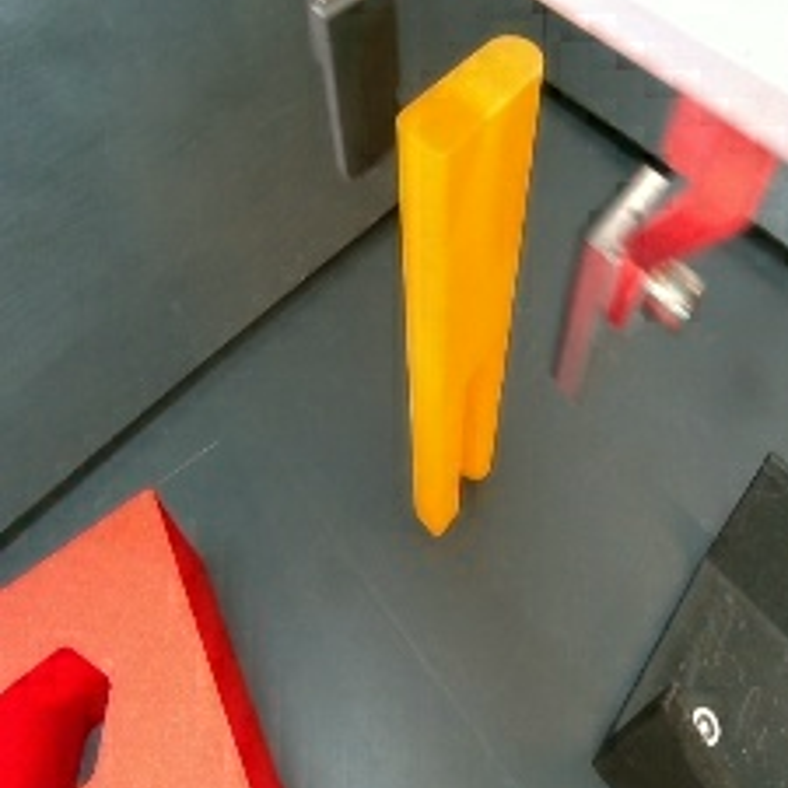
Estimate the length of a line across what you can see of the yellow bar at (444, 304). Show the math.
Real size ≈ 14.4 cm
Opposite edges: (417, 513), (477, 55)
Apparent size = √((477 - 417)² + (513 - 55)²) = 462 px
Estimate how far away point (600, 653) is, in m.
0.210
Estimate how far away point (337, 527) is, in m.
0.234
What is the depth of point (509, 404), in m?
0.262
